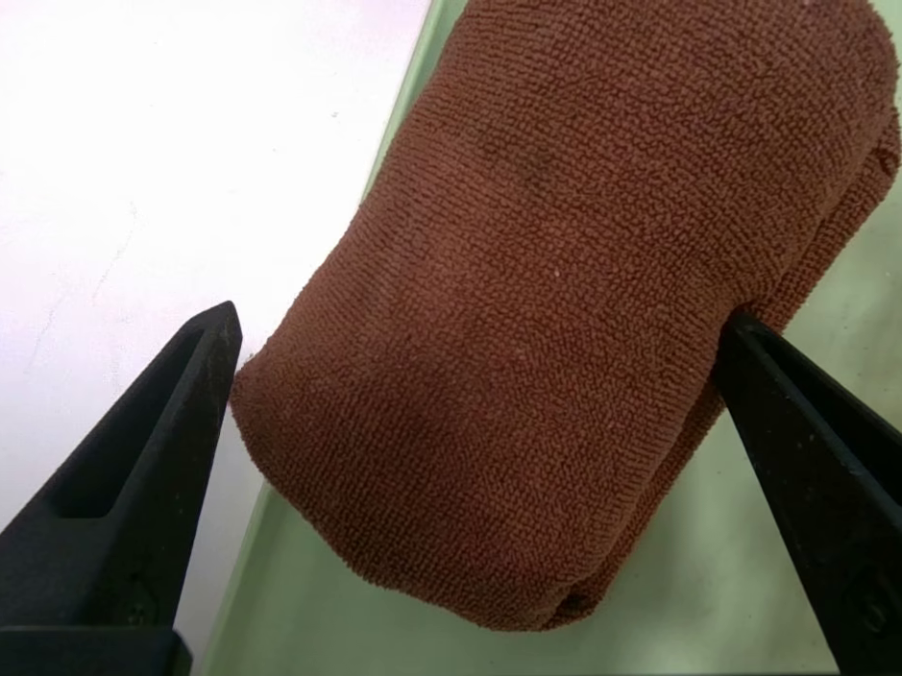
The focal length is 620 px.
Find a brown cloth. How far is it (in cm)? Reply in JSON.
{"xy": [637, 174], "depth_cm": 9.3}
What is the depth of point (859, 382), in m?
0.134
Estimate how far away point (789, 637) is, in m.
0.135
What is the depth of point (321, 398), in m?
0.109
